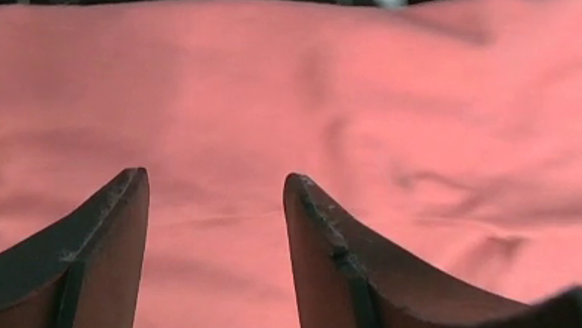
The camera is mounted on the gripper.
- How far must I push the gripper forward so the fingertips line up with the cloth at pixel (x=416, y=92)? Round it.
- 8 centimetres.
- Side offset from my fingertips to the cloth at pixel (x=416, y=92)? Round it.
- Right: 8 centimetres.
